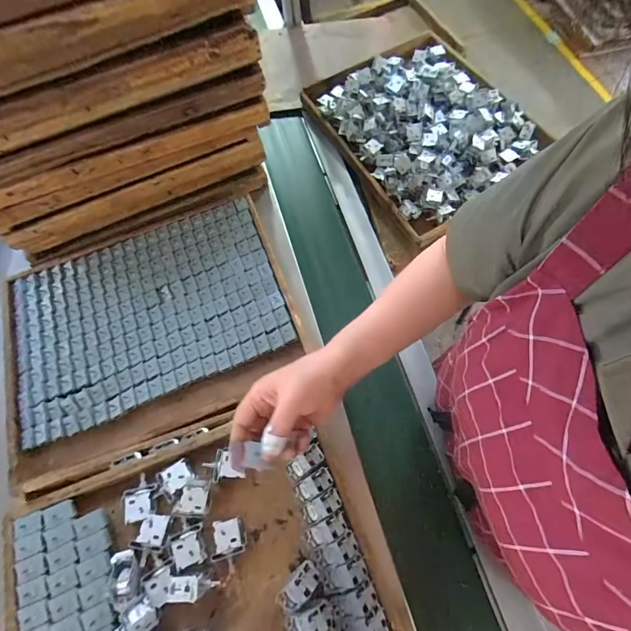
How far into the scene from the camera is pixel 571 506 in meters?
0.220

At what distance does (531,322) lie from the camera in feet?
0.815

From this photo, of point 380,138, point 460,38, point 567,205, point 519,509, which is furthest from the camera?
point 460,38

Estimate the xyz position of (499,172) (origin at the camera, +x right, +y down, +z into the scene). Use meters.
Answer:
(0.371, -0.288, 0.697)

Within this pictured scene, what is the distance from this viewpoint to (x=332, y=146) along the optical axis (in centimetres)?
82.9

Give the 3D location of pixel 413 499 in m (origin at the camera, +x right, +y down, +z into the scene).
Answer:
(0.162, 0.298, 0.581)

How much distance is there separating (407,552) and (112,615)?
391 millimetres

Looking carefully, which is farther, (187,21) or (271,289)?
(271,289)

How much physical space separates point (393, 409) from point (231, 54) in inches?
24.53

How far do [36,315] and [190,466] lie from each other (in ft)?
1.470

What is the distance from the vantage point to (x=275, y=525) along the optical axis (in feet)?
1.518

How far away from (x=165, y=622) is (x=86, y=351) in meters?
0.426

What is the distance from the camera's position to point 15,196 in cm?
58.7

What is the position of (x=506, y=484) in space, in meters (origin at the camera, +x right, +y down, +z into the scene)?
(0.146, 0.128, 0.269)

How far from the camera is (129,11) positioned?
0.406m

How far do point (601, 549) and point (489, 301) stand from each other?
0.177m

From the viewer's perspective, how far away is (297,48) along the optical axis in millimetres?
1019

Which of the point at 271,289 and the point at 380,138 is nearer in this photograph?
the point at 271,289

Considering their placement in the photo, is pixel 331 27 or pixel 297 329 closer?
pixel 297 329

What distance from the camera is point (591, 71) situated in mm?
1956

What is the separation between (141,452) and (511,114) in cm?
98.9

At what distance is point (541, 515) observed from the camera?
9.57 inches

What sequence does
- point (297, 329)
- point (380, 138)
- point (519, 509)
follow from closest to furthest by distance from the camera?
1. point (519, 509)
2. point (297, 329)
3. point (380, 138)
